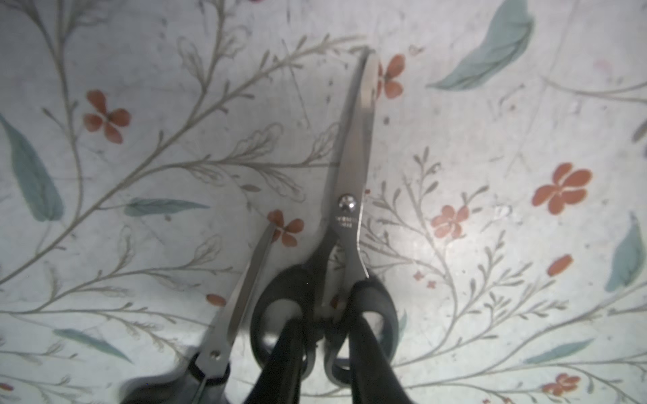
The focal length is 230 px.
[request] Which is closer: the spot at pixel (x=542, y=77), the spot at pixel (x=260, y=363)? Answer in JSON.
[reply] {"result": "spot at pixel (x=542, y=77)"}
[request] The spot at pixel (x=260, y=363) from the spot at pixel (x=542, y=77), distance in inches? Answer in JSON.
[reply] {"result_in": 5.2}
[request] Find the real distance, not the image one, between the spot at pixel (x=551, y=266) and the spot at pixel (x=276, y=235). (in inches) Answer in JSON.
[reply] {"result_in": 4.0}
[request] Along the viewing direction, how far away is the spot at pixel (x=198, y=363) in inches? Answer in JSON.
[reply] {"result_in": 3.9}
